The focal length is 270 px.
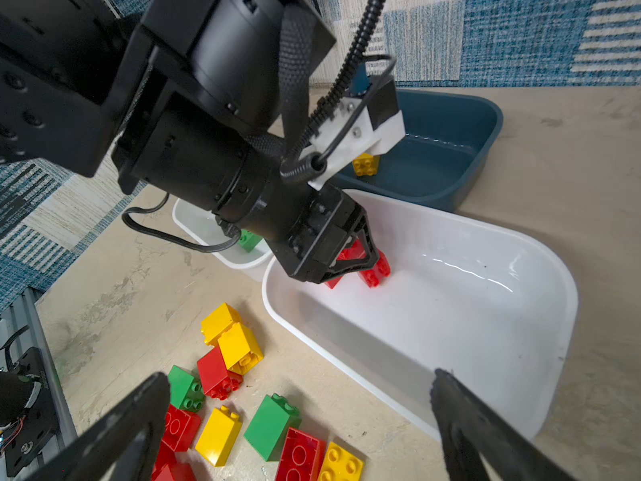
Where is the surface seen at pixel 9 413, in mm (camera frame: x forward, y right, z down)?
(355, -445, 231)

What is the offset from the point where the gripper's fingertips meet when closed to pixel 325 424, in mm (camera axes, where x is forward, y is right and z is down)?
(170, 11, 117)

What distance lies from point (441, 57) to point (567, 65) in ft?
0.548

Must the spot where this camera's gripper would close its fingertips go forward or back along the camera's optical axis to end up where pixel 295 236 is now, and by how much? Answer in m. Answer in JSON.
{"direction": "forward", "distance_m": 0.096}

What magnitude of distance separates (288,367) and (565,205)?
0.337 metres

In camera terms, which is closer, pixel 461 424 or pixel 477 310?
pixel 461 424

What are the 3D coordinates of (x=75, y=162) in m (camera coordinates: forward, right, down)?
(0.113, -0.111, -0.033)

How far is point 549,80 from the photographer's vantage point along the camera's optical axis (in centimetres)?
41.4

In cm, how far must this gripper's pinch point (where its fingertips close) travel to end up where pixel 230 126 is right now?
11.4

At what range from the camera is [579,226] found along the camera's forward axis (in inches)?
11.25

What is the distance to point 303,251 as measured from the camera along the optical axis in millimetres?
182

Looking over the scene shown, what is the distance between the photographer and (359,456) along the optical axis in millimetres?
244

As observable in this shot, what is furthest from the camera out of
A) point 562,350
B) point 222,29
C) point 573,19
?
point 573,19

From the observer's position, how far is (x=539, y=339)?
232 mm

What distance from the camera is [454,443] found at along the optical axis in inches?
3.41

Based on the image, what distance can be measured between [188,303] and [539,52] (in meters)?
0.609

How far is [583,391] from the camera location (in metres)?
0.222

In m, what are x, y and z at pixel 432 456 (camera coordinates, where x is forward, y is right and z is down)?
(0.231, 0.091, 0.165)

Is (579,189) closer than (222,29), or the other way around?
(222,29)

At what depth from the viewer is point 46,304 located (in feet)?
1.726

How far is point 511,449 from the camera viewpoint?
0.217 ft

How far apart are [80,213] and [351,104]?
74.6cm

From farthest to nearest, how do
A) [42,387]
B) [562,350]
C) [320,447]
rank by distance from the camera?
[42,387]
[320,447]
[562,350]

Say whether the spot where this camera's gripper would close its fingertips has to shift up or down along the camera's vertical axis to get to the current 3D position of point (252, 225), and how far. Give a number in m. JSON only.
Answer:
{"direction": "up", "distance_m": 0.058}

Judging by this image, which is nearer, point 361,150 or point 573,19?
point 361,150

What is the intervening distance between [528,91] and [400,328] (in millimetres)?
370

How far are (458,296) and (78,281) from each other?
695mm
